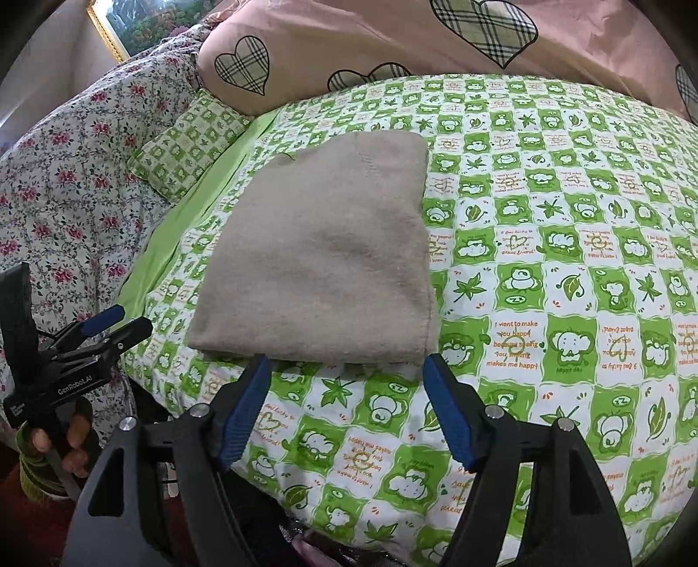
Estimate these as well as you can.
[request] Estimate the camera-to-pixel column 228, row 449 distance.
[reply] Roughly 6.5 cm
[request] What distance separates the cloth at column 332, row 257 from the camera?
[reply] Roughly 22.0 cm
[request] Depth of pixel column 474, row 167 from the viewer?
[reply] Roughly 28.8 cm
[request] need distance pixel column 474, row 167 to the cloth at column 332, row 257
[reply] Roughly 22.7 cm
